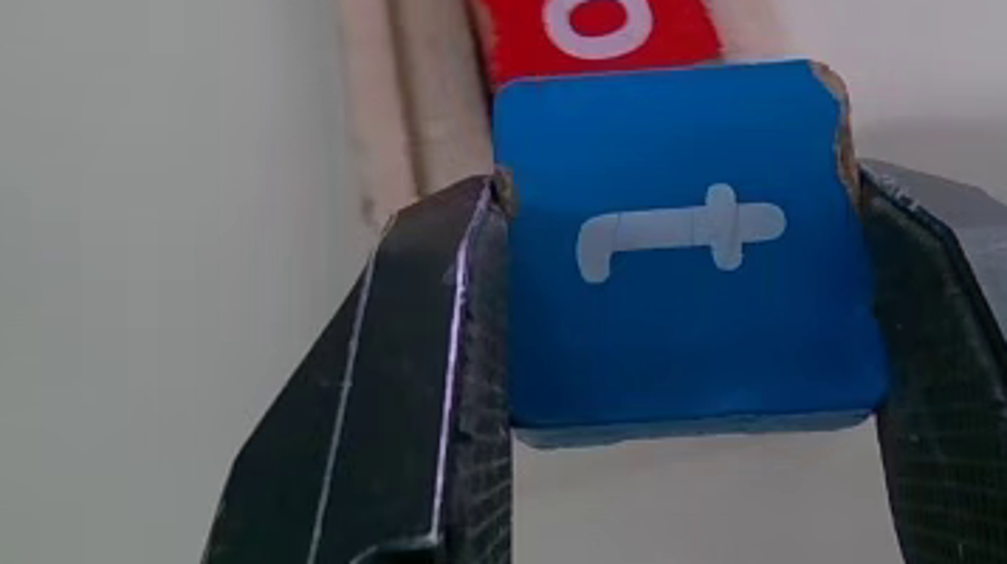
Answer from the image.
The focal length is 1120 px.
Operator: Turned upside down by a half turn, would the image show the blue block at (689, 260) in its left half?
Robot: Yes
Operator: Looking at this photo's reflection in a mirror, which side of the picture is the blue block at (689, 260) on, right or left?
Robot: Left
